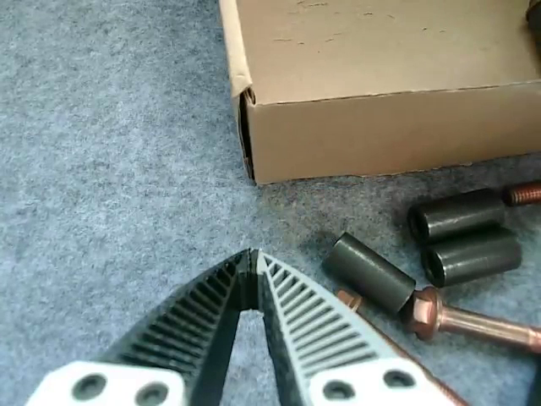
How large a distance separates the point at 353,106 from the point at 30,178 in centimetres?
15.3

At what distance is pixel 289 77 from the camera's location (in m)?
0.199

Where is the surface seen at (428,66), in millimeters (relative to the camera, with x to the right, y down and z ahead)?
(82, -71, 200)

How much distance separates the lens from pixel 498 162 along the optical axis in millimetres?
180

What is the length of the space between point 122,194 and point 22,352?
75mm

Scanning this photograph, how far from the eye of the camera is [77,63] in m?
0.208

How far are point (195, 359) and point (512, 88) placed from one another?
126 mm

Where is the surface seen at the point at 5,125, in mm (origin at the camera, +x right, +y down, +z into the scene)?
(-134, -39, 193)

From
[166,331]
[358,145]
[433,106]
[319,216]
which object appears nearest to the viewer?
[166,331]

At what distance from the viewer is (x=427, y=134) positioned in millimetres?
146

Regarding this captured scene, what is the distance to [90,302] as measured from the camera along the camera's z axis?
15.9cm

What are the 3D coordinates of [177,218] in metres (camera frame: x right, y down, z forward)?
(-0.041, 0.007, 0.172)

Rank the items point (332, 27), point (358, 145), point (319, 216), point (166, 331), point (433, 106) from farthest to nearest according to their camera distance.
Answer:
point (332, 27) → point (319, 216) → point (358, 145) → point (433, 106) → point (166, 331)

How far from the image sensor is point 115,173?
0.595ft

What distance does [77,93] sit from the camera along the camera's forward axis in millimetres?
200

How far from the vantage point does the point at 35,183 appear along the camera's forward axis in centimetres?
18.1

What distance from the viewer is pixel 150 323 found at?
90 mm

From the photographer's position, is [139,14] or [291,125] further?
[139,14]

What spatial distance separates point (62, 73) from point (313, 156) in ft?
0.487

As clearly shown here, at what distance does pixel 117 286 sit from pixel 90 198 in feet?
0.146

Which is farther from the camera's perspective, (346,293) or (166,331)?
(346,293)

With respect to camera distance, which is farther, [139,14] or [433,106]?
[139,14]
